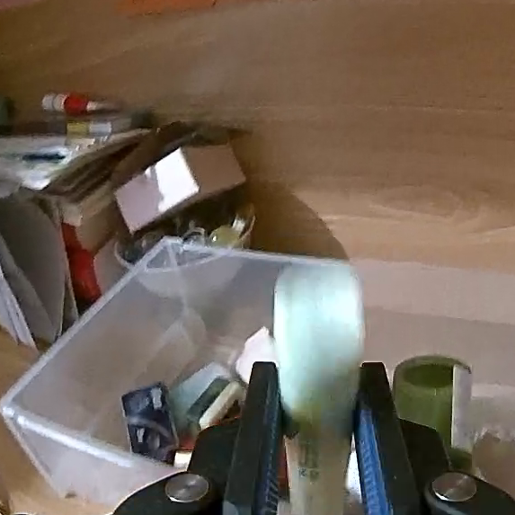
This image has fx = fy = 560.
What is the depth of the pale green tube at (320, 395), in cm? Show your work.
Actual size ≈ 1.4 cm
Edges: (281, 395), (356, 395)
Apparent size = 356 - 281 = 75 px
Distance from the camera = focal length · actual size / apparent size = 560 · 1.4 / 75 = 10.5 cm
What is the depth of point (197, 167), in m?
0.383
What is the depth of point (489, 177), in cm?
36.8
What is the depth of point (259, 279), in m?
0.341
